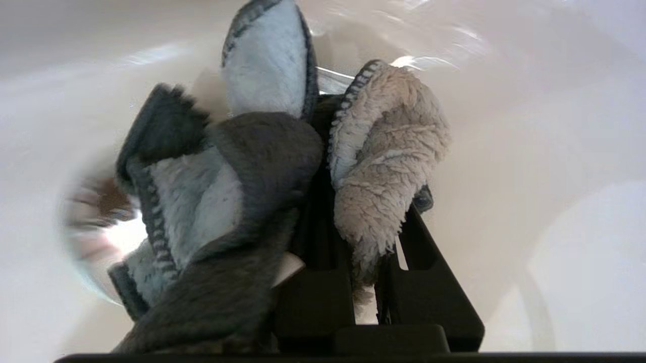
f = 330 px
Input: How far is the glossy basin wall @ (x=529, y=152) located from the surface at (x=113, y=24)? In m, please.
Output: 0.17 meters
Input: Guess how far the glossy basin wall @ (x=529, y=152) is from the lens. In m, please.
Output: 0.13 meters
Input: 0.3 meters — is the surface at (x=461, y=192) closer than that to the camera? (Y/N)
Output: Y
